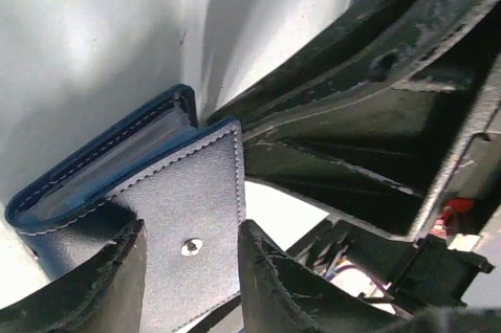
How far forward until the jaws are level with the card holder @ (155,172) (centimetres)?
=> 1.1 centimetres
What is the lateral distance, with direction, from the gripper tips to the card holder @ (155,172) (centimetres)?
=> 1.1 centimetres left
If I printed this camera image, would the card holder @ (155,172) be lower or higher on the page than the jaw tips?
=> higher
